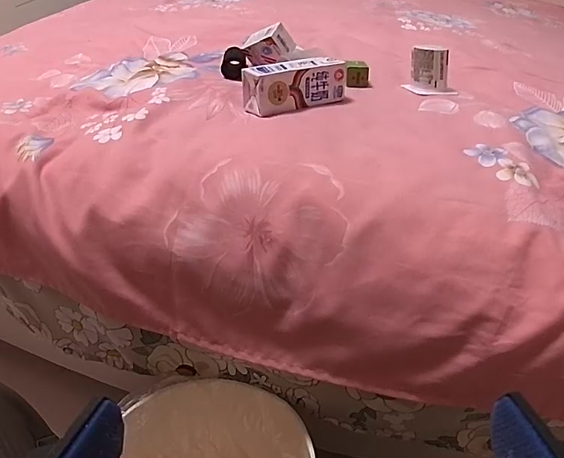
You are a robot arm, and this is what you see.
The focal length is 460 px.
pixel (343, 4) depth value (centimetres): 112.2
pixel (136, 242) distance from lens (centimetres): 39.6
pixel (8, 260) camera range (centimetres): 45.5
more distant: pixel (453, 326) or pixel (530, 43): pixel (530, 43)
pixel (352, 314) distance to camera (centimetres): 36.4
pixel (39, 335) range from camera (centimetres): 53.6
